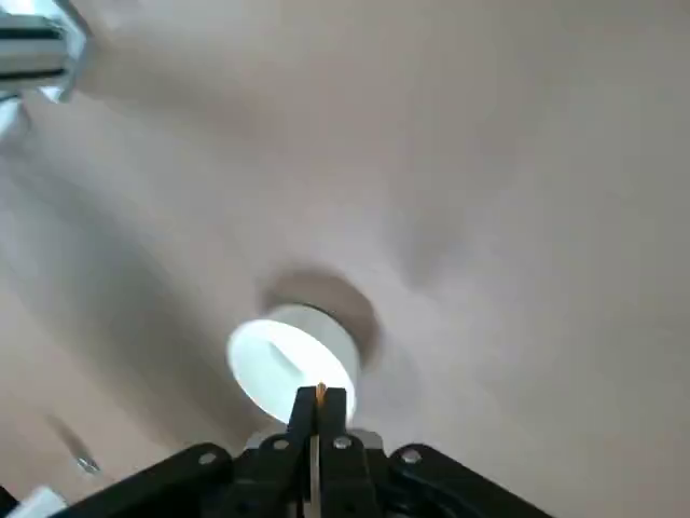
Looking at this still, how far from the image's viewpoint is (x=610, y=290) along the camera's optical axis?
0.263m

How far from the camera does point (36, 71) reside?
1.072ft

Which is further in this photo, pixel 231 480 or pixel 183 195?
pixel 183 195

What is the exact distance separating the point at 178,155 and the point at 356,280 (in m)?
0.182

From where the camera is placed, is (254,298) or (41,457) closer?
(254,298)

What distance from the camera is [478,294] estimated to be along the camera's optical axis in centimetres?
30.0

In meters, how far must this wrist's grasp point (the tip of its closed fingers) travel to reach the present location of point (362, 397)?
0.250

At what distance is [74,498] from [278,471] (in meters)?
1.041

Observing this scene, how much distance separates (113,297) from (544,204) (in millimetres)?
459

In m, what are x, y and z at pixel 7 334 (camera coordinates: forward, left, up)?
(0.637, 0.522, -0.112)

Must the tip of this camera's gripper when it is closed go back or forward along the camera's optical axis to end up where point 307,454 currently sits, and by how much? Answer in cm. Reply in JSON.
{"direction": "back", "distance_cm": 3.9}

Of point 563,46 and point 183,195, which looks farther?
point 183,195

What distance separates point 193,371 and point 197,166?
25.6cm

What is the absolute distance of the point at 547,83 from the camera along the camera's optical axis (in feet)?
0.744

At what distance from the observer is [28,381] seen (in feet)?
2.251

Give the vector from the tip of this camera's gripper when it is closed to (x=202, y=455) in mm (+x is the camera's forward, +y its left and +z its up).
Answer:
(-54, 27, 7)

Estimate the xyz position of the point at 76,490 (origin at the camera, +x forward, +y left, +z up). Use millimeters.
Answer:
(837, 546, -464)

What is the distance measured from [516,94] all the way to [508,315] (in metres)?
0.149

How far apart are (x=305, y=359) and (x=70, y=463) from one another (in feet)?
2.293

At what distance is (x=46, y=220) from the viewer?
46.5cm

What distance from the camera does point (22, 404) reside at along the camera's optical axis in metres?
0.741

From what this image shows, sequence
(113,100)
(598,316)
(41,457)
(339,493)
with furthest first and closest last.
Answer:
(41,457) → (113,100) → (598,316) → (339,493)

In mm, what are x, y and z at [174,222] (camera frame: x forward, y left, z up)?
(387, 160, 35)

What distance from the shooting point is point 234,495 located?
3.20 inches

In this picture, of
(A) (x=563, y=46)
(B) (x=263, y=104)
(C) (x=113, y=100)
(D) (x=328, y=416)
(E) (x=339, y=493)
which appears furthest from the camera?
(C) (x=113, y=100)

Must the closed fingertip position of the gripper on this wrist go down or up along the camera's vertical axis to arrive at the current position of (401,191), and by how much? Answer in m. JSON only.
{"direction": "up", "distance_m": 0.102}

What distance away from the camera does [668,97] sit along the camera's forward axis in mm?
210
